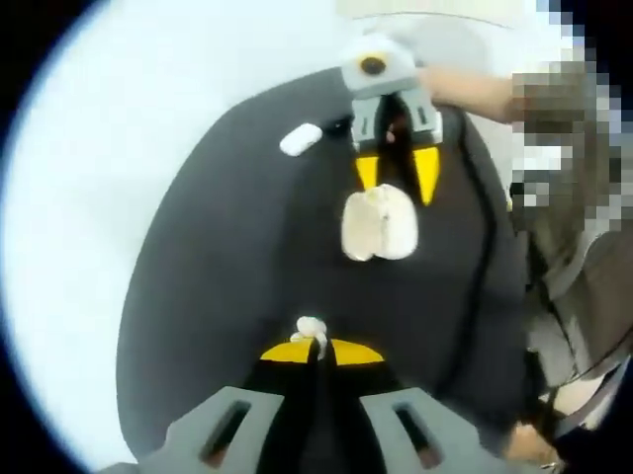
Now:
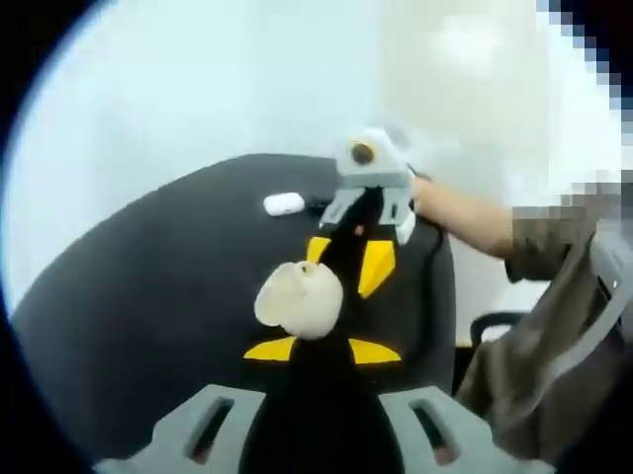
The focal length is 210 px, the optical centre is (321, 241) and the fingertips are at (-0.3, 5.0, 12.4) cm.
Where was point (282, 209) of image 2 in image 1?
[305, 145]
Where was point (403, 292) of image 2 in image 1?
[457, 187]
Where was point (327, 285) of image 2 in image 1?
[402, 205]
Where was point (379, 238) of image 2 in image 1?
[422, 146]
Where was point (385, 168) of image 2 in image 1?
[398, 74]
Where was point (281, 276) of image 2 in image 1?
[356, 208]
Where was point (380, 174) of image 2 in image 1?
[394, 80]
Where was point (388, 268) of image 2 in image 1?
[437, 169]
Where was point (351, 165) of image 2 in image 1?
[362, 79]
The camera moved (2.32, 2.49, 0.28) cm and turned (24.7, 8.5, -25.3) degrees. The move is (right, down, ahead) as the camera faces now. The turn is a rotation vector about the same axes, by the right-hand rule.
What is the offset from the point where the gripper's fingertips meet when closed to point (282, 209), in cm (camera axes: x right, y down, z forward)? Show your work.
Same point in image 1: (305, 145)
Lens distortion: too large to triangulate
Estimated depth: about 28.9 cm
Right of the camera: about -5.5 cm
Down from the camera: about -4.5 cm
From the fingertips = (right, down, depth) - fingertips = (-5.5, -4.5, 28.9) - (-0.3, 5.0, 12.4) = (-5.2, -9.5, 16.5) cm
Between the fingers? no
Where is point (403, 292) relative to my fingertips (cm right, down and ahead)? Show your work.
Same point in image 1: (457, 187)
Lens distortion: too large to triangulate
Estimated depth: about 17.7 cm
Right of the camera: about 7.4 cm
Down from the camera: about 4.6 cm
From the fingertips = (right, down, depth) - fingertips = (7.4, 4.6, 17.7) - (-0.3, 5.0, 12.4) = (7.7, -0.4, 5.3) cm
Between the fingers? no
